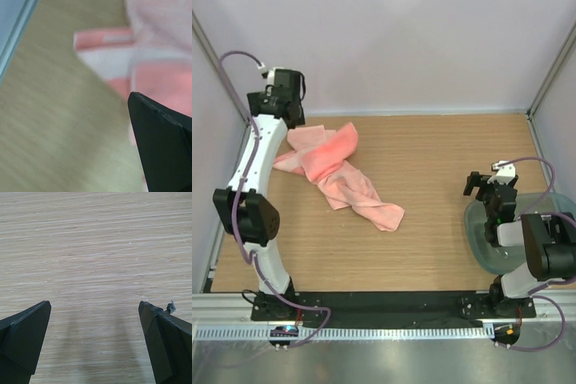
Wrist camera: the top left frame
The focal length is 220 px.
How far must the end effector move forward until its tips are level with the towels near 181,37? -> about 188 millimetres
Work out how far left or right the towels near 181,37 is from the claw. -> right 191 millimetres
